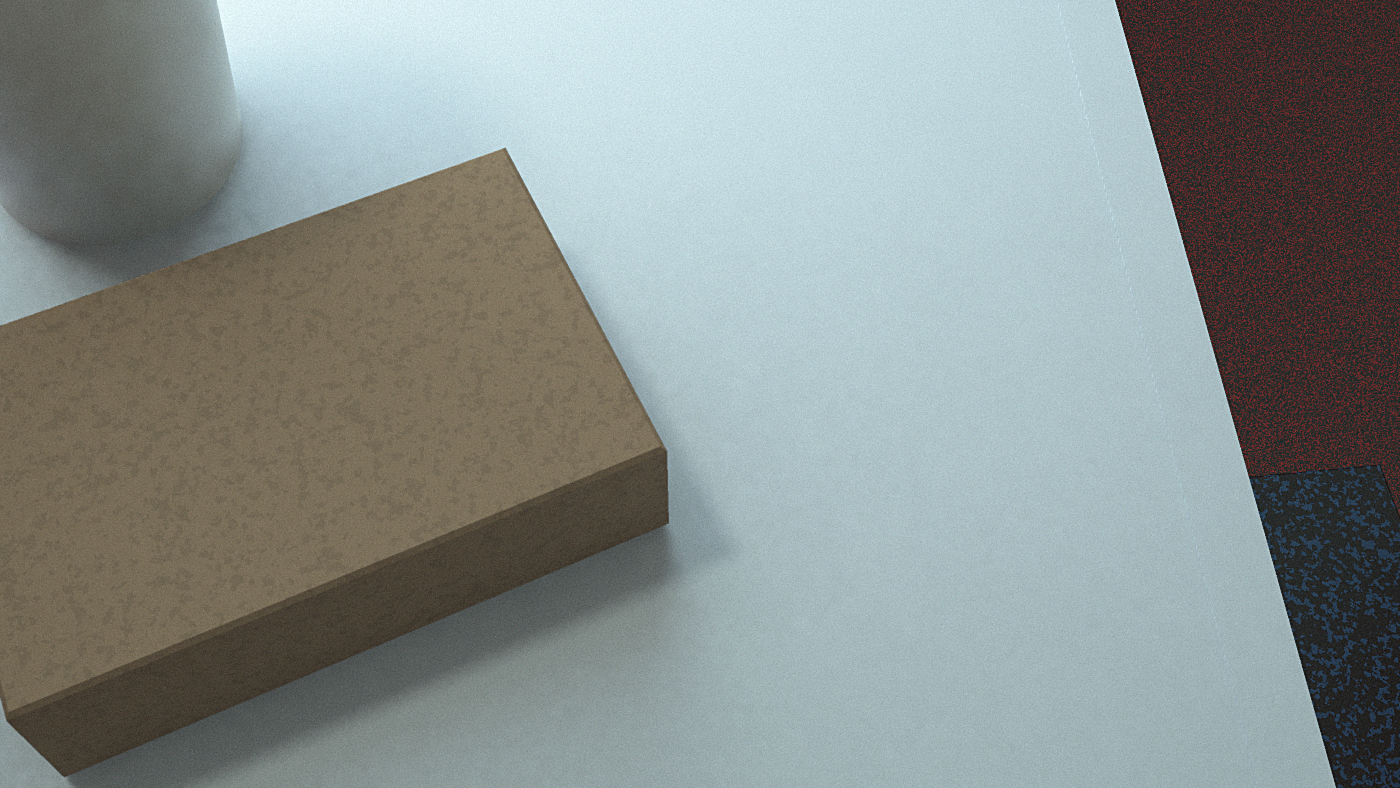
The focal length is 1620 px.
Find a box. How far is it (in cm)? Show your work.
Position in the image: (301, 457)
Opposite edges: (198, 256), (363, 650)
Size in the image = sqrt((363 - 198)^2 + (650 - 256)^2) = 427 px
Physical size ≈ 7.0 cm
Depth = focal length * physical size / size in the image = 1620 * 7.0 / 427 = 26.6 cm
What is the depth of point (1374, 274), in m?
2.000
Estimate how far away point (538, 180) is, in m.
0.305
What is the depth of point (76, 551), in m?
0.236
